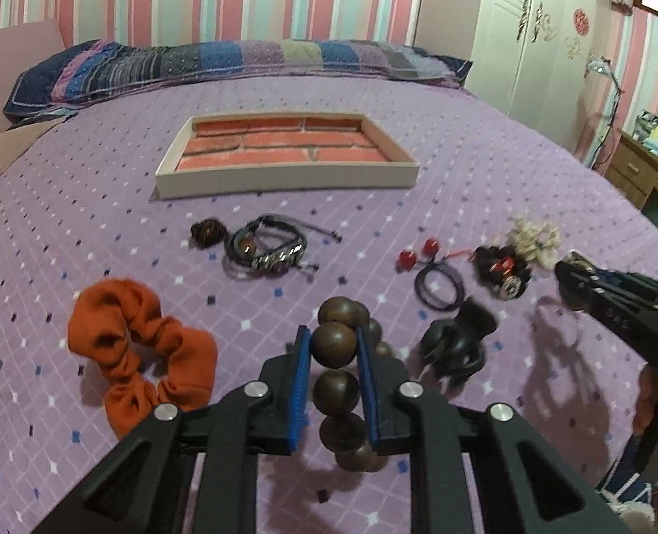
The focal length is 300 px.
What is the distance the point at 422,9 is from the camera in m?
1.31

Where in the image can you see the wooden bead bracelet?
(334, 349)

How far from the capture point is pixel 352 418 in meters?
0.11

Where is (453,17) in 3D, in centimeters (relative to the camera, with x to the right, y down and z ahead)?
(69.6, -138.1, 111.5)

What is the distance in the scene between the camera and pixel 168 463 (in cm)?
4.7

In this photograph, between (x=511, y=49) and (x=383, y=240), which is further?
(x=511, y=49)

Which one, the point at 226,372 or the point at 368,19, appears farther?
the point at 368,19

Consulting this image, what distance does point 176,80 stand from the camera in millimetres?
837

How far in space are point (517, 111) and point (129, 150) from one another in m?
2.00

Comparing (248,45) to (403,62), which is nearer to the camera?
(248,45)

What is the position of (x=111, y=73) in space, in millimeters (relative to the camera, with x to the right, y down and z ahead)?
(-853, -739, 742)

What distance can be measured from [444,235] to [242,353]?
0.23m

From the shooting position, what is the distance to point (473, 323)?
183 mm

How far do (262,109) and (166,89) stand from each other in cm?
55.8

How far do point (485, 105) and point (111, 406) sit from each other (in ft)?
4.75

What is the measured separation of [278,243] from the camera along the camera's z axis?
0.27 metres

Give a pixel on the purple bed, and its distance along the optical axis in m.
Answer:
[89,237], 0.246 m

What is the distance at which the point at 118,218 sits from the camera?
0.899 feet

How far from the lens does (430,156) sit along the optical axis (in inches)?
19.12
